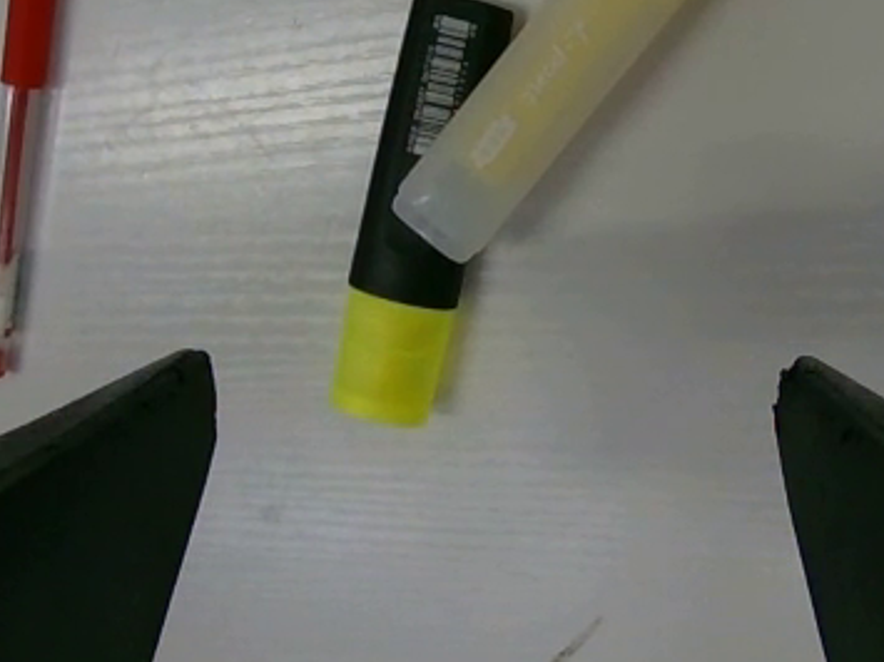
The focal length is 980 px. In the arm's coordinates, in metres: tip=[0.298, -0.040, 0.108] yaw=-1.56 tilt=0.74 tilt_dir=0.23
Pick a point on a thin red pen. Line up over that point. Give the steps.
Thin red pen: at (28, 33)
Going straight down, the gripper lands at: (587, 272)
Error right in the picture ≈ -0.144 m
Error up in the picture ≈ 0.060 m
Picture right, in the arm's axes = (cos(yaw), sin(yaw)) = (cos(-1.56), sin(-1.56)) = (0.011, -1.000)
Picture up, in the arm's axes = (-sin(yaw), cos(yaw)) = (1.000, 0.011)
Move = error right × picture right + error up × picture up = -0.144 × (0.011, -1.000) + 0.060 × (1.000, 0.011) = (0.058, 0.145) m
New position = tip + move = (0.298, -0.040) + (0.058, 0.145) = (0.356, 0.105) m
Distance to move = √(0.058² + 0.145²) = 0.156 m
Lined up to begin with (within 0.02 m)? 0.156 ≥ 0.02, so no
